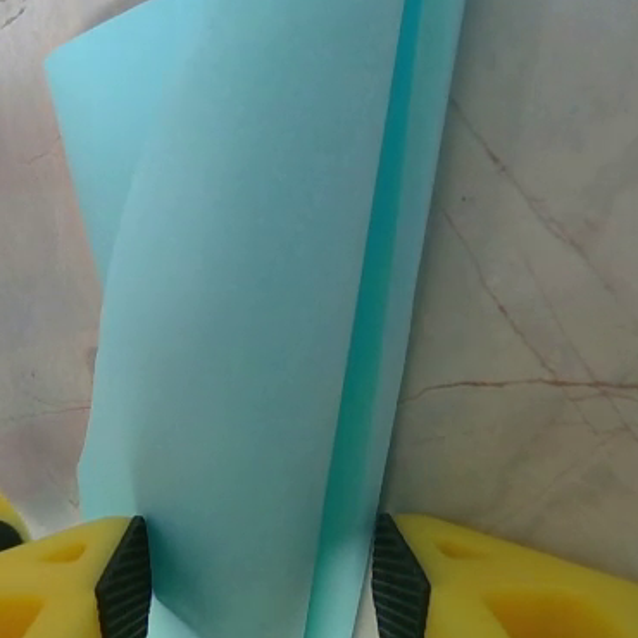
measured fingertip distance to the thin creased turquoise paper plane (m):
0.06
